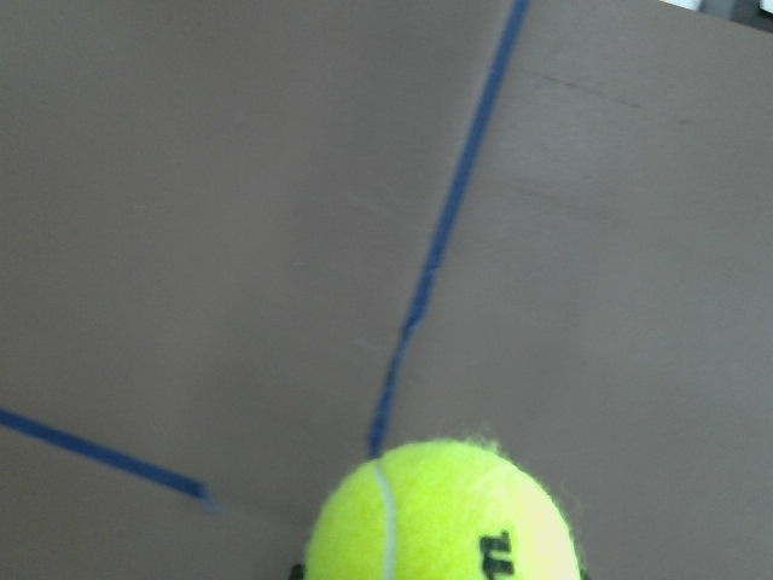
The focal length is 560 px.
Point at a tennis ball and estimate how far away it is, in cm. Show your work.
Pixel: (436, 510)
Edges: (321, 509), (558, 509)
Span in pixels = 558 - 321 = 237 px
Actual span ≈ 6.0 cm
Distance from the camera = focal length × actual span / span in pixels = 560 × 6.0 / 237 = 14.2 cm
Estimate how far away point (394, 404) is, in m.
0.342
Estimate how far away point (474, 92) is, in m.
0.368
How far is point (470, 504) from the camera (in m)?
0.132
